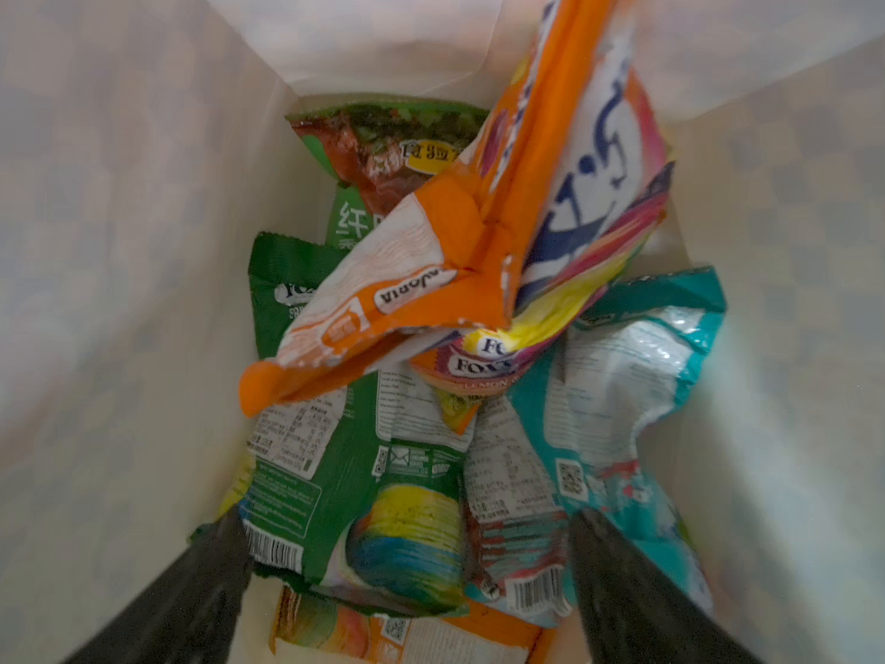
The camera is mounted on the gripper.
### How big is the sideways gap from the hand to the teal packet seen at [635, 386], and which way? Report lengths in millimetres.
Roughly 89 millimetres right.

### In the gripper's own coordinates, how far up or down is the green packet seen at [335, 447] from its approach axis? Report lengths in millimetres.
The gripper should go 49 millimetres down.

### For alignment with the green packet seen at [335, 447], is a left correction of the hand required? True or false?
true

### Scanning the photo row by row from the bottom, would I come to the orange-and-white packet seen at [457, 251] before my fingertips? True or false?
False.

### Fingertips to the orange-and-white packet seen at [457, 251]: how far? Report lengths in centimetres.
approx 6.4 centimetres

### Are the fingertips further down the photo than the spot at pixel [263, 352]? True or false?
True.

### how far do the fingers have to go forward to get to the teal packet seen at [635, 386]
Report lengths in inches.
The teal packet seen at [635, 386]: 2.6 inches.

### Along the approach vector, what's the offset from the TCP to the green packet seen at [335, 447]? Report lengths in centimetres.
7.5 centimetres along the approach axis.

